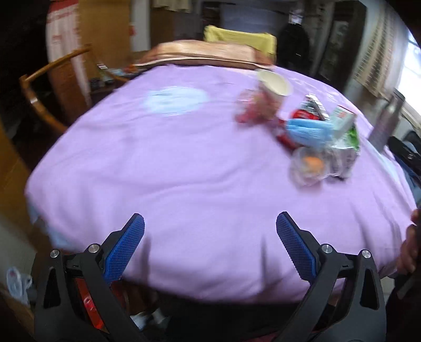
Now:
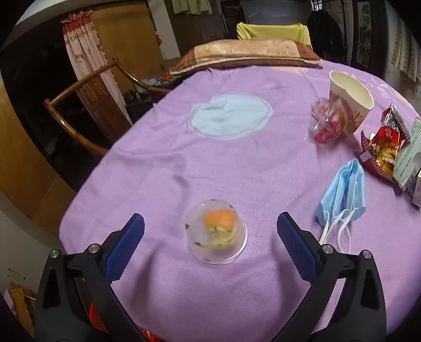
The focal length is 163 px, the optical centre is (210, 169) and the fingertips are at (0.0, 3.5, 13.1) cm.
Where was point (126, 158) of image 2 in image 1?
[90, 125]
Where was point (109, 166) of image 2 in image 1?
[76, 131]
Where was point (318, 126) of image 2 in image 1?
[239, 109]
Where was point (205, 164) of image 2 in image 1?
[146, 131]
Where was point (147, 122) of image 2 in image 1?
[109, 102]
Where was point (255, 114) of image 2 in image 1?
[194, 100]
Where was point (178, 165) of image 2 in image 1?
[126, 131]
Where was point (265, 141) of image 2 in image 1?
[196, 118]
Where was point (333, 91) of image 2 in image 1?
[257, 84]
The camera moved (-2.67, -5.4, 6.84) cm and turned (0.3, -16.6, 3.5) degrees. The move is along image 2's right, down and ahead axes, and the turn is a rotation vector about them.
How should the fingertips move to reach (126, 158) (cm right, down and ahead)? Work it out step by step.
Same point in image 1: (90, 125)
Lens distortion: too large to triangulate
Depth by eye ~ 24.4 cm
Right of the camera ~ -14.1 cm
Down from the camera ~ -1.8 cm
Offset = (right, down, depth) - fingertips = (-14.1, -1.8, 24.4) - (0.0, 3.5, 13.1) = (-14.1, -5.3, 11.3) cm
Between the fingers? no
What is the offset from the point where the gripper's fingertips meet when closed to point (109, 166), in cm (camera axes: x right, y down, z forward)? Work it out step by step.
Same point in image 1: (76, 131)
Lens distortion: too large to triangulate
Depth by eye ~ 24.1 cm
Right of the camera ~ -17.6 cm
Down from the camera ~ -0.6 cm
Offset = (right, down, depth) - fingertips = (-17.6, -0.6, 24.1) - (0.0, 3.5, 13.1) = (-17.6, -4.1, 11.0) cm
Between the fingers? no
